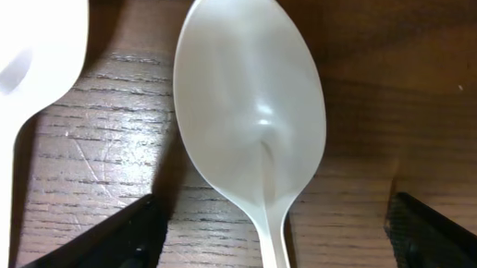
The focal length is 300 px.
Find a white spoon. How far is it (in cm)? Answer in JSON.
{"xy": [250, 114], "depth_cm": 8.4}
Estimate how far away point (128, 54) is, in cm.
8.1
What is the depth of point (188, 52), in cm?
7.9
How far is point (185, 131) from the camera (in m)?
0.086
